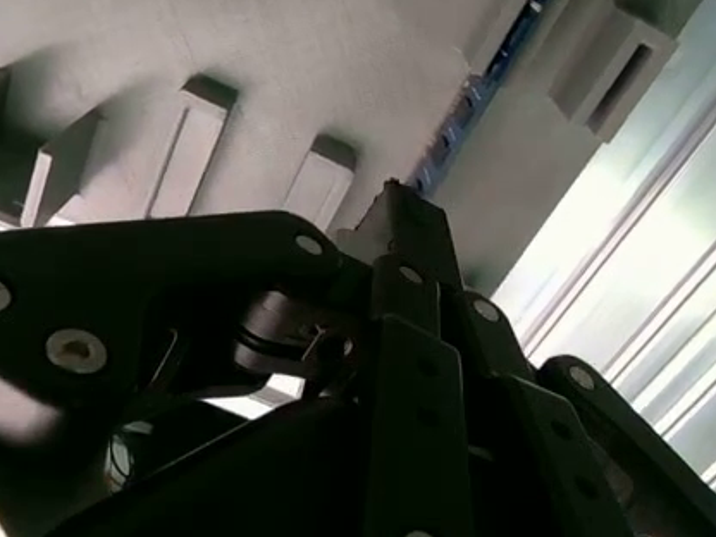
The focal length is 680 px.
Say the depth of the thin blue strip at (467,116). A rough figure will do. 0.21 metres
Where along the depth axis is the spot at (455,100), counting from the camera? A rough figure will do. 0.23 metres
Say which is nearer to the lens: the spot at (536,169) or the spot at (265,336). the spot at (265,336)
Give me the depth of the spot at (131,515). A rough figure will do. 0.06 metres
When you look at this picture and think about how far things are from the camera, which would you say is nearer, the spot at (711,334) or the spot at (630,463)? the spot at (630,463)
What's the depth of the spot at (61,186) in this frame? A rough figure will do. 0.23 metres
Any idea how far the thin blue strip at (467,116) is from the spot at (61,186)? A rough figure will do. 0.14 metres
What's the 3D distance the spot at (630,463) to the spot at (711,334)? A rough figure will do. 0.20 metres
